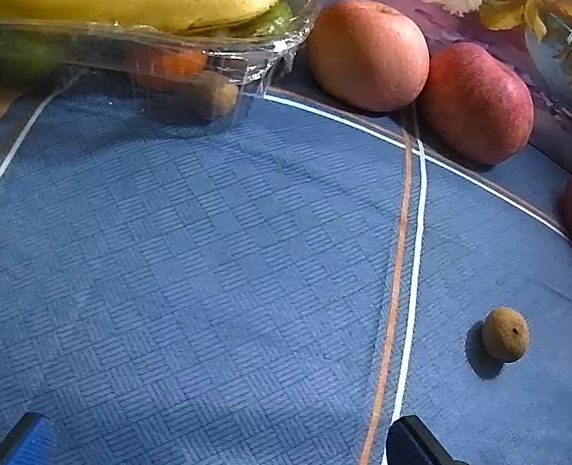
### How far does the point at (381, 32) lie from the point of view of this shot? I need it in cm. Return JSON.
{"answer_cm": 19.6}

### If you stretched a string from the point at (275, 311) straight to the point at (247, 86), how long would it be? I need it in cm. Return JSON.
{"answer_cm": 12.0}

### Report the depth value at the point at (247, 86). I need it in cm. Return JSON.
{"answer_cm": 20.3}

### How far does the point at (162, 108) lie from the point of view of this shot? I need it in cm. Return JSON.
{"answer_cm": 19.2}

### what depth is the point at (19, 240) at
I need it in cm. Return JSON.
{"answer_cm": 14.0}

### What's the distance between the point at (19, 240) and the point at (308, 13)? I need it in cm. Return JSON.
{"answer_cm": 16.6}

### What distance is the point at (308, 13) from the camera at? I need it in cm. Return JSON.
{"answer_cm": 17.1}

